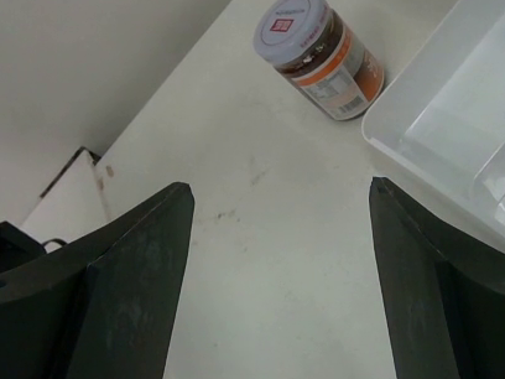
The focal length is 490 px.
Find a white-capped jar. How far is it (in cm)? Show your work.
Position in the image: (301, 36)
Opposite edges: (293, 84), (348, 28)
Apparent size = √((348 − 293)² + (84 − 28)²) = 78 px
Actual size ≈ 5.6 cm
Depth = focal length × actual size / apparent size = 490 × 5.6 / 78 = 35.2 cm
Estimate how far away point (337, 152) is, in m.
0.384
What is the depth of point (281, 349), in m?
0.323
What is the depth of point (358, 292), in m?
0.310
